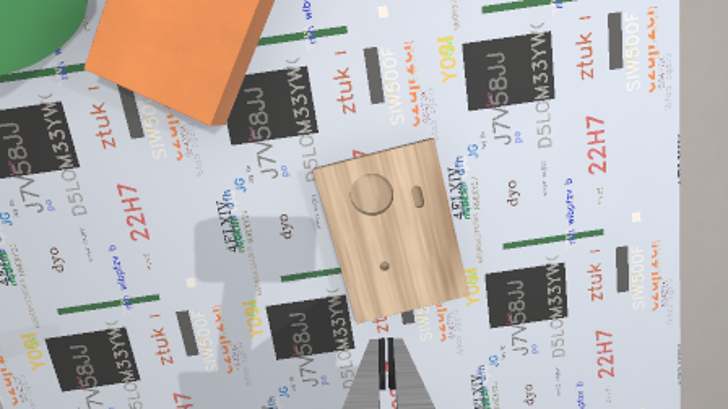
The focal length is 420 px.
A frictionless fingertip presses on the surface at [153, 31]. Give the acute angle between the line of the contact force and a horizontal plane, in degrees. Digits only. 90
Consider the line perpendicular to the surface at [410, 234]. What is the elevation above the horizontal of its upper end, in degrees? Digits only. 90
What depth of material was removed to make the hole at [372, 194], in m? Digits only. 0.009
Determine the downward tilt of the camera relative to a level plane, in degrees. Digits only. 78
